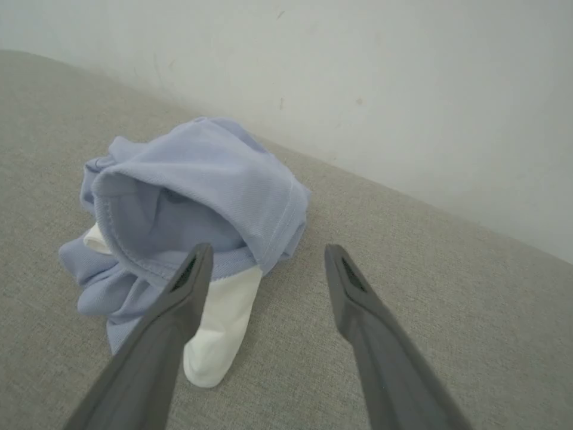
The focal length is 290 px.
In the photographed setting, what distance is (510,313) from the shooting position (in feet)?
0.904

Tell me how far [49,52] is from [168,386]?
870mm

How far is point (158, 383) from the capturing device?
0.207 feet

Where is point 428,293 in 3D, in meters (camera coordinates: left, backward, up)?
(-0.124, -0.266, -0.069)

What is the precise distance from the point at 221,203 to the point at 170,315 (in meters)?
0.073

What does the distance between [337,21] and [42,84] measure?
0.417m

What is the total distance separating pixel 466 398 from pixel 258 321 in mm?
154

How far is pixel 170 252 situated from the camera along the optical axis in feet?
0.532

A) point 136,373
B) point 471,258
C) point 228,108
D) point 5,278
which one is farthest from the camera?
point 228,108

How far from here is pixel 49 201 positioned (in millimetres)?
235

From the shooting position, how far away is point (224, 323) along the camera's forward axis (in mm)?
169

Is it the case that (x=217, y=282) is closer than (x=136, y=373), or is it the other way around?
(x=136, y=373)

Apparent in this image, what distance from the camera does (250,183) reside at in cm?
15.5

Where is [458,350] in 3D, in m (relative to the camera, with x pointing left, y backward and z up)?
(-0.132, -0.232, -0.105)

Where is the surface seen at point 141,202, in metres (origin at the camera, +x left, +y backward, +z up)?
(0.074, -0.147, 0.006)

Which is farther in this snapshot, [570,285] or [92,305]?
[570,285]

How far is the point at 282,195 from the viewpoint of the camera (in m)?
0.174

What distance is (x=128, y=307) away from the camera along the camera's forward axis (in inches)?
6.71

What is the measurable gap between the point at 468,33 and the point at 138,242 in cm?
43.6

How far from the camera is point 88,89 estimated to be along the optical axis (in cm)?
39.8

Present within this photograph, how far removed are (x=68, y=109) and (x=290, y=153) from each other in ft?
0.931

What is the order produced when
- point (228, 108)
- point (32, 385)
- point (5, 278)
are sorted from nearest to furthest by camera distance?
1. point (32, 385)
2. point (5, 278)
3. point (228, 108)
